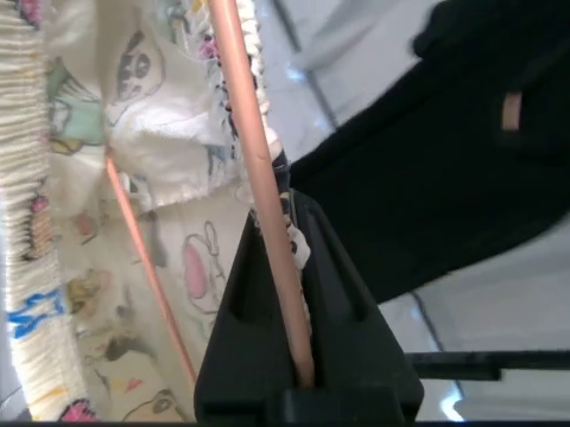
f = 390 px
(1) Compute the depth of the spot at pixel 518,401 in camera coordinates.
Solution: Around 1292 millimeters.
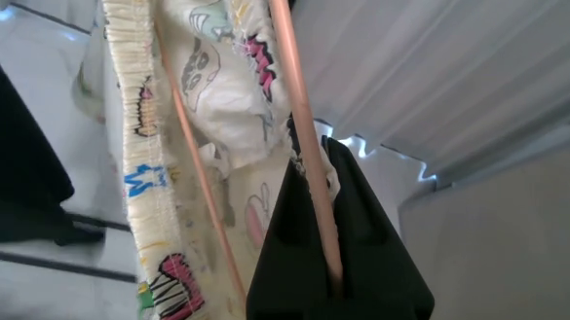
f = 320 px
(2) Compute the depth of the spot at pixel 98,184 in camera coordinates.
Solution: Around 1054 millimeters.
